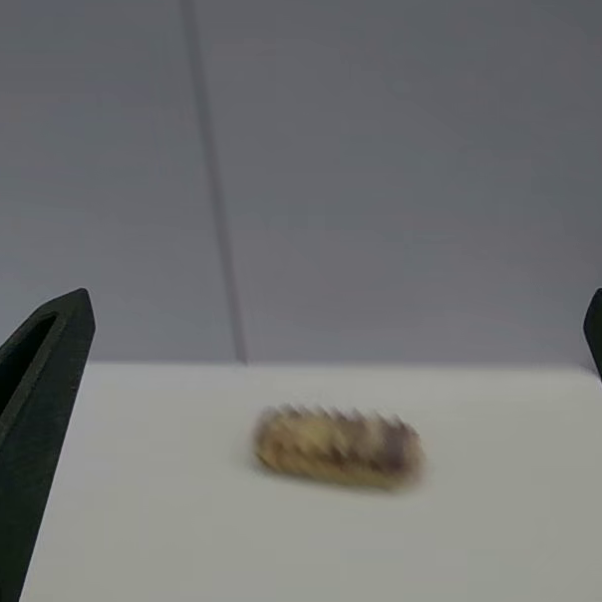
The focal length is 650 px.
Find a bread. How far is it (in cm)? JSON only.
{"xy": [338, 448], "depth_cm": 55.9}
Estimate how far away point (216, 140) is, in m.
0.602
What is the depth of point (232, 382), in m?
0.737
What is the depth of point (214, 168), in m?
0.618
